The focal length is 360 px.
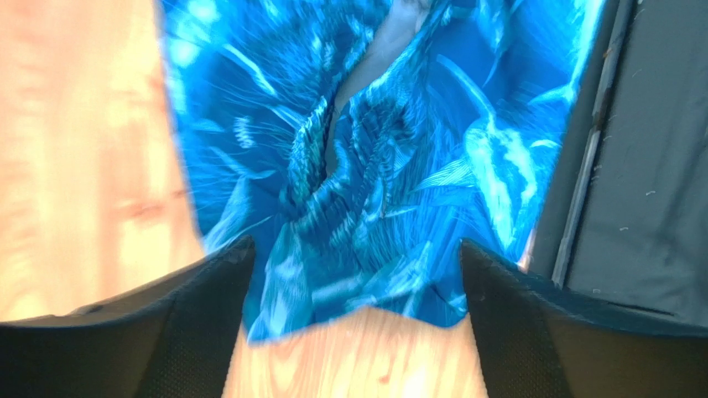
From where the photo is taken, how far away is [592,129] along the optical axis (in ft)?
0.790

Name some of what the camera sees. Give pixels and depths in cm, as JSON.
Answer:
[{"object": "fabric", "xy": [374, 166], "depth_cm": 17.9}]

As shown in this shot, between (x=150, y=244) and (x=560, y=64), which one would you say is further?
(x=150, y=244)

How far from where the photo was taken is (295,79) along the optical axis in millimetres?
225

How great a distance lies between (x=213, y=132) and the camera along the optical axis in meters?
0.234

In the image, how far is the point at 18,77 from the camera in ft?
0.835

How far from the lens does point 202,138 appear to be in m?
0.236

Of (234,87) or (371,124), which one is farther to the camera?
(234,87)

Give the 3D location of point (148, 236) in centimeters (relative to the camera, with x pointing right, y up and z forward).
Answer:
(-15.8, -2.5, 26.7)

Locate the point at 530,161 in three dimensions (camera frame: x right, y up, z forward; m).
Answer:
(0.106, 0.026, 0.222)

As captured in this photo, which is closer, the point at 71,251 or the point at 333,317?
the point at 333,317

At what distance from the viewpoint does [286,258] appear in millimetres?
197

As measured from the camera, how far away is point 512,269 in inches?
4.31

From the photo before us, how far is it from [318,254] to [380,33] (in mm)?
124

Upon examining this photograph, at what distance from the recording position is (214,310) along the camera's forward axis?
0.108 metres

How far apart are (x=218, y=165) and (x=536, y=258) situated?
0.754 feet

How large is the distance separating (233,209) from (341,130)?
0.111 metres

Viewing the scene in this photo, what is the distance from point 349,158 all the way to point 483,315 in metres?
0.083
